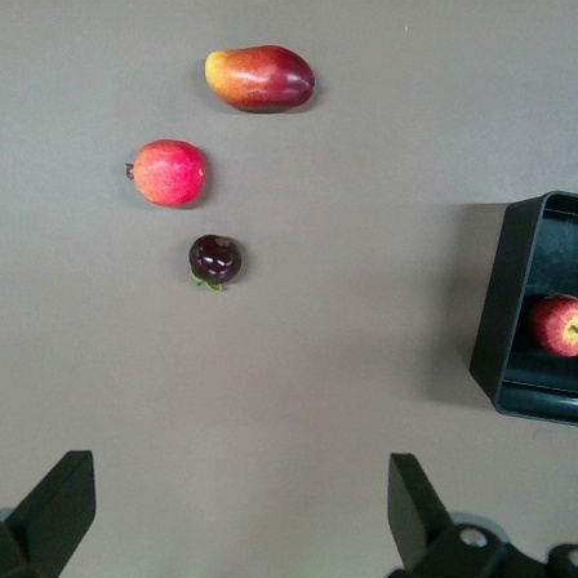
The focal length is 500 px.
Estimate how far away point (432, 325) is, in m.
0.631
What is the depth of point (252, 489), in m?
0.670
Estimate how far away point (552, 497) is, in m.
0.664
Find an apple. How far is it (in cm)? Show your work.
Position in the image: (567, 325)
Edges: (565, 296), (565, 356)
Size in pixels = 356 - 296 = 60 px
Actual size ≈ 6.9 cm
Depth = focal length · actual size / size in pixels = 500 · 6.9 / 60 = 57.5 cm
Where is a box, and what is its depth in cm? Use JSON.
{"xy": [508, 297], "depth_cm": 54.4}
